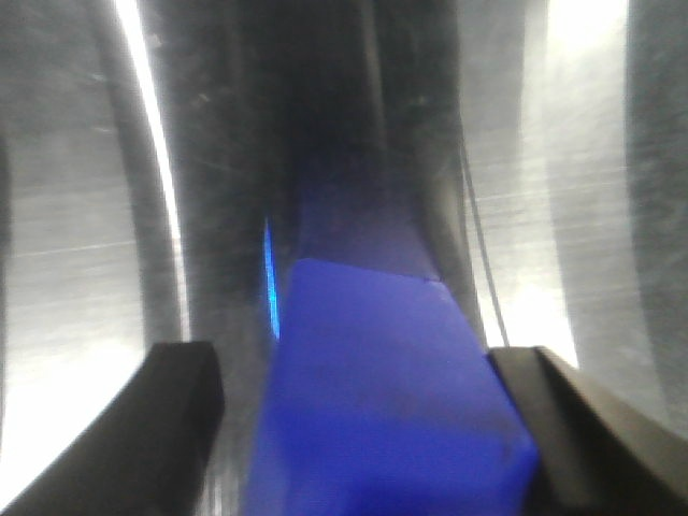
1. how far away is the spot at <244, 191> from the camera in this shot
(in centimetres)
13.7 centimetres
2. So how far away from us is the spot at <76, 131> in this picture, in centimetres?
13.0 centimetres
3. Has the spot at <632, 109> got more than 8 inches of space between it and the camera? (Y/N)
N
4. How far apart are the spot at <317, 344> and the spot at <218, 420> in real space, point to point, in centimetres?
2.9 centimetres
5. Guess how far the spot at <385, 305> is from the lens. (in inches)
4.7 inches
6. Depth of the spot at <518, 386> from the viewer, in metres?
0.093 metres
